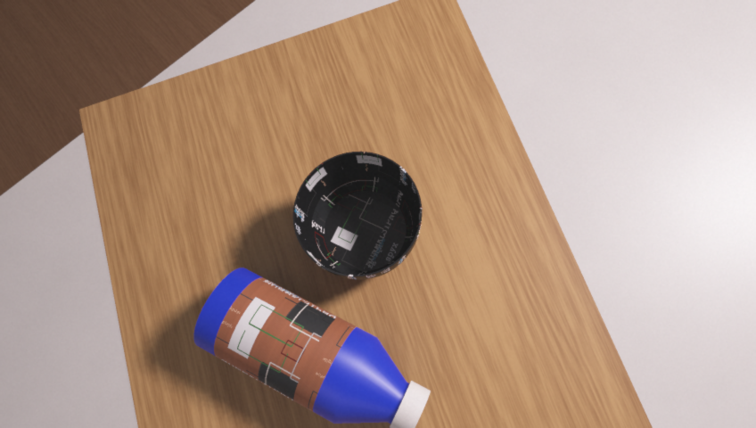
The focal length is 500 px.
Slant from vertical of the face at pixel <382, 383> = 56°
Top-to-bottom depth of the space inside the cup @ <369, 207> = 5 centimetres
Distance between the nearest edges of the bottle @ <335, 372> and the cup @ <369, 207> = 2 centimetres
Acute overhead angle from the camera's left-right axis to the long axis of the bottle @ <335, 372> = 27°
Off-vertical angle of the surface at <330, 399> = 60°
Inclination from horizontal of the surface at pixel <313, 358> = 4°
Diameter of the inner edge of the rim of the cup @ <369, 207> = 8 centimetres
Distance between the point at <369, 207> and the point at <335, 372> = 12 centimetres
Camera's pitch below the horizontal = 74°
